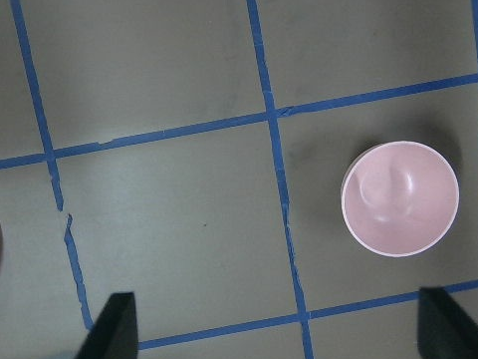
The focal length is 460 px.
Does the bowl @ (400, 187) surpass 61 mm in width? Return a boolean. True
